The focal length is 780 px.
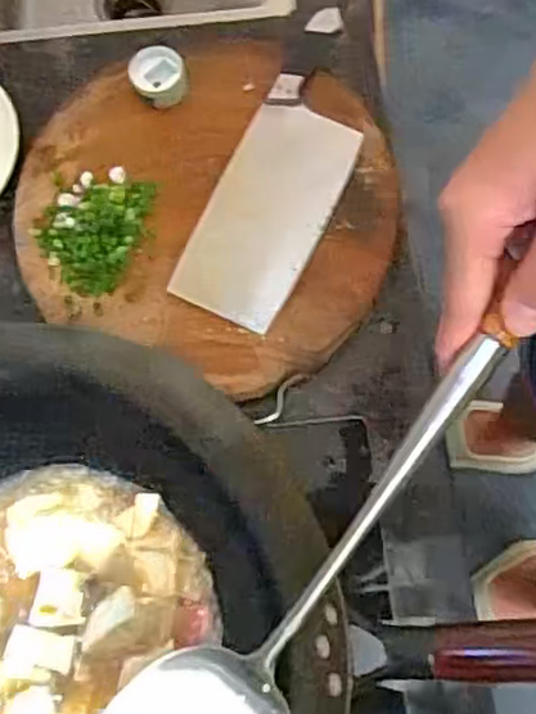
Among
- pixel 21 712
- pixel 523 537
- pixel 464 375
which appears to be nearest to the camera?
pixel 464 375

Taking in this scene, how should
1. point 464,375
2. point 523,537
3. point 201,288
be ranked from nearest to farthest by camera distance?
point 464,375 < point 201,288 < point 523,537

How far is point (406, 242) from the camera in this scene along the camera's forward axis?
0.699 metres

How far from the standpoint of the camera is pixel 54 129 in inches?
28.36

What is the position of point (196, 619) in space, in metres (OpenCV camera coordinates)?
(-0.048, 0.172, 0.560)

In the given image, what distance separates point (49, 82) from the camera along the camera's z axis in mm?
798

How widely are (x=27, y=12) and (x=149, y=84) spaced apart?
1.567ft

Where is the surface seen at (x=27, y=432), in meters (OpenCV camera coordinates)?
(-0.176, 0.051, 0.588)

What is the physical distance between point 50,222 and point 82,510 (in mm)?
261

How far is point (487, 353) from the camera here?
0.366 m

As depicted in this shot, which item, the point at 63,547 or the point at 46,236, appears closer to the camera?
the point at 63,547

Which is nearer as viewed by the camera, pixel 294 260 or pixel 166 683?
pixel 166 683

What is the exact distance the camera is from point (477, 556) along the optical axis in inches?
55.85

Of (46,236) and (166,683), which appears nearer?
(166,683)

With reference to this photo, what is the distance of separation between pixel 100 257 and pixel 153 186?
9.2 cm

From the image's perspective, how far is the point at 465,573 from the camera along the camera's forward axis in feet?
4.659

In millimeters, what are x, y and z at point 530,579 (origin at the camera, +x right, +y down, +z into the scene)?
(417, 342, 1308)

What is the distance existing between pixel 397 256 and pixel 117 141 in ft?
0.922

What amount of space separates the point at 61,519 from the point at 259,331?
0.701ft

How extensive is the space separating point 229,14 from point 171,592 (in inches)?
22.47

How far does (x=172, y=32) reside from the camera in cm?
78.0

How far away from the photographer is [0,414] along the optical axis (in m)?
0.587

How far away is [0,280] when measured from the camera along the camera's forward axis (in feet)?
2.394
